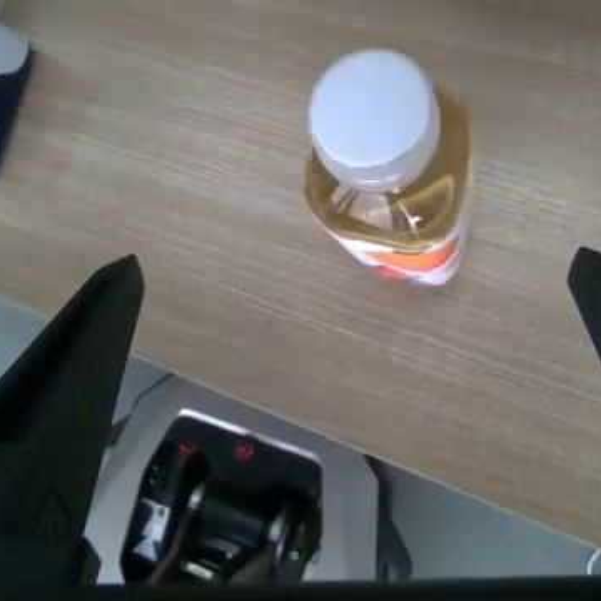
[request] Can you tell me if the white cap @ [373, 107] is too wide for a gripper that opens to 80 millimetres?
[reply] no
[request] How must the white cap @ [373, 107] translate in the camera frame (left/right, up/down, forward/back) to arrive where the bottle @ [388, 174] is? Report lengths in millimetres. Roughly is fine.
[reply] 5 millimetres right, 20 millimetres down, 6 millimetres forward
